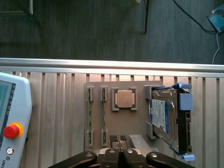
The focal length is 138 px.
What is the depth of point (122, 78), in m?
0.37
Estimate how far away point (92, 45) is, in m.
1.23
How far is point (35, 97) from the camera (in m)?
0.37
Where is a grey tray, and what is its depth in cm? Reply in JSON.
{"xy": [117, 120], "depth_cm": 35.9}
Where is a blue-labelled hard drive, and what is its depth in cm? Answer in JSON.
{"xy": [163, 117], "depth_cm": 26.3}
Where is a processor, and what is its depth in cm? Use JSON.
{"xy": [125, 98], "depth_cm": 34.9}
